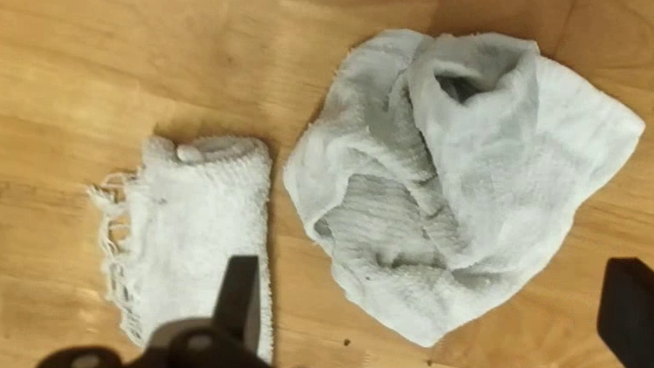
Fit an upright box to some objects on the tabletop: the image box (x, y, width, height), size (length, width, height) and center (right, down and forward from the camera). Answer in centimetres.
- folded white towel: [283, 31, 361, 315], [17.8, 17.1, 9.2], [7.2, -0.1, 36.8] cm

